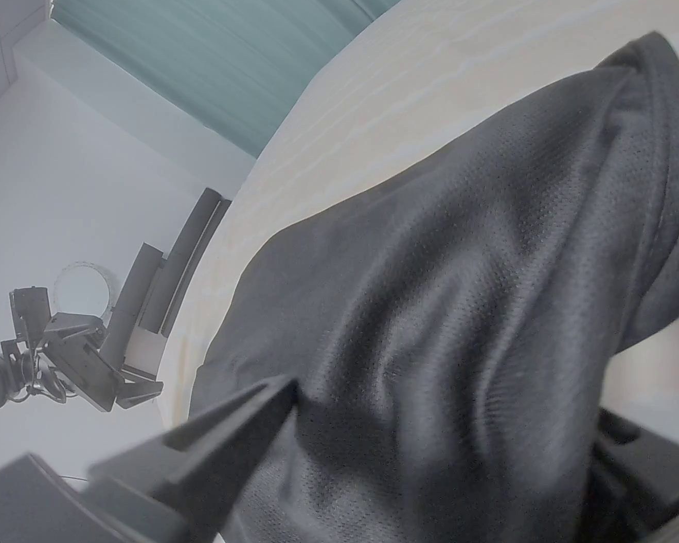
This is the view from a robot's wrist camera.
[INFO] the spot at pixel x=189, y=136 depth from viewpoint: 1.99 m
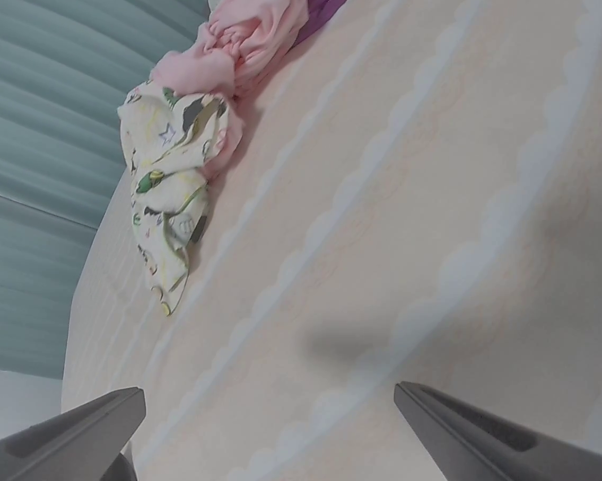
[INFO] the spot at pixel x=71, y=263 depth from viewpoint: 1.38 m
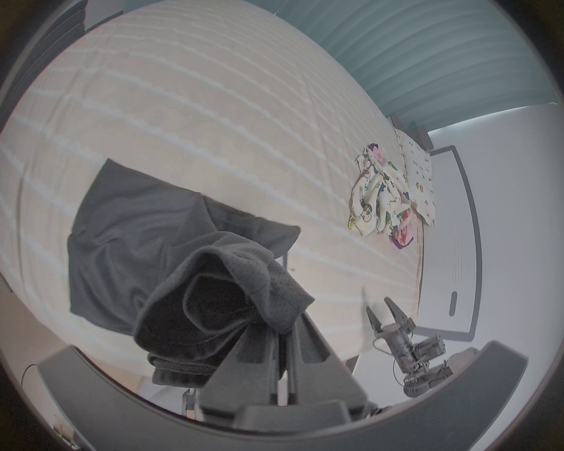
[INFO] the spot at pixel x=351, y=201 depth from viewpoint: 0.39 m
